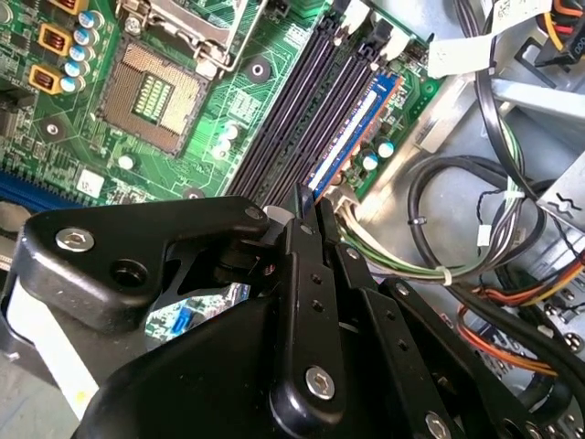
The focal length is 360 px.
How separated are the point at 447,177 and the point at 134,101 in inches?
6.87

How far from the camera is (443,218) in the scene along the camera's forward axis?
0.22m

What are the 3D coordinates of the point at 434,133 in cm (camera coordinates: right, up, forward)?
(7.6, 4.5, 19.1)

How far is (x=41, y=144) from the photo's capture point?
0.597 ft

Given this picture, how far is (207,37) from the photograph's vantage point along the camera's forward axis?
0.510 feet

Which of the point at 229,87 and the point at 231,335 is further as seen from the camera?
the point at 229,87

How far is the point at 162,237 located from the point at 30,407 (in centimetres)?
17.8

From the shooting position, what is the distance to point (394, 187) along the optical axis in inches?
8.32

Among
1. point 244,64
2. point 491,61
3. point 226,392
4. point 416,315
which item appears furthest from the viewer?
point 244,64

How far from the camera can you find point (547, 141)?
19.7cm

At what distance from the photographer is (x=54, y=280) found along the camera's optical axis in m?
0.06

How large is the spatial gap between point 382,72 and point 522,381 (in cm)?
20.7

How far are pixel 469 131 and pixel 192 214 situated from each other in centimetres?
16.9

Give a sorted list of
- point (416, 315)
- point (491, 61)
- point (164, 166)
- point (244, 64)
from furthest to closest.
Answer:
point (164, 166) > point (244, 64) > point (491, 61) > point (416, 315)

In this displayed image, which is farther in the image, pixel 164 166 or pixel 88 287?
pixel 164 166

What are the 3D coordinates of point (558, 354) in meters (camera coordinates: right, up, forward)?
(0.123, -0.062, 0.165)

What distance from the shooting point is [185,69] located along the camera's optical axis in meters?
0.17

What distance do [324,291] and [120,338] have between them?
46mm

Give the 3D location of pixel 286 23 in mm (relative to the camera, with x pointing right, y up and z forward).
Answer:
(-2, 87, 160)

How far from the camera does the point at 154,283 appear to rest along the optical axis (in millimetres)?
70

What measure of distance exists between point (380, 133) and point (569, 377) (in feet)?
0.46

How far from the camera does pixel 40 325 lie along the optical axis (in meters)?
0.07

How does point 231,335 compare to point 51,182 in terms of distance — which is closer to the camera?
point 231,335
